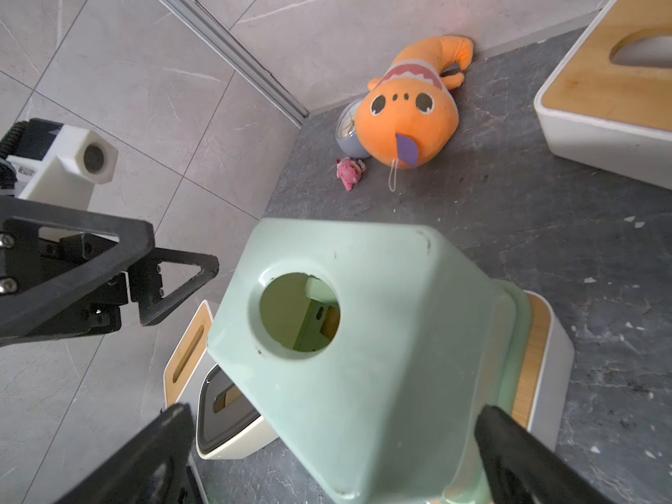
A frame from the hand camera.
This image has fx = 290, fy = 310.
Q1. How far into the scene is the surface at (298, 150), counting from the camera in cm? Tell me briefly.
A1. About 69.8 cm.

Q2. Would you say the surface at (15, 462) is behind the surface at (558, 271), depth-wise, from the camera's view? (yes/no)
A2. yes

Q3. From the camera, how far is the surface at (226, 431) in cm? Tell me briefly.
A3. Approximately 37.7 cm.

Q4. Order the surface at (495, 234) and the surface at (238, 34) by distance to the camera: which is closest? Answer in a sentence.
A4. The surface at (495, 234) is nearer.

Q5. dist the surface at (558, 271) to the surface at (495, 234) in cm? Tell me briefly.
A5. ~6.5 cm

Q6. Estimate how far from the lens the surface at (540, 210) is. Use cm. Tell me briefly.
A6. 27.8 cm.

